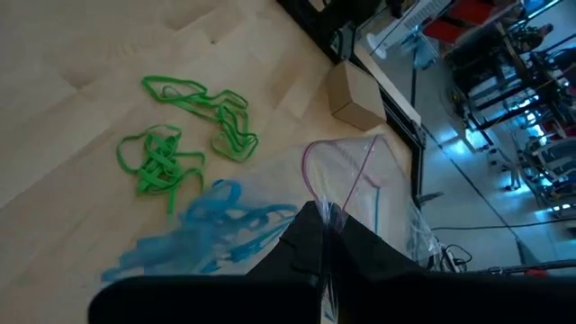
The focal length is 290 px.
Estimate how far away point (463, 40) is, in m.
3.499
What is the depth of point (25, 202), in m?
0.224
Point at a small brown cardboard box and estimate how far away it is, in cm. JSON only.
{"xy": [356, 106], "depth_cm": 53.5}
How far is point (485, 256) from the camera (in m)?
2.727
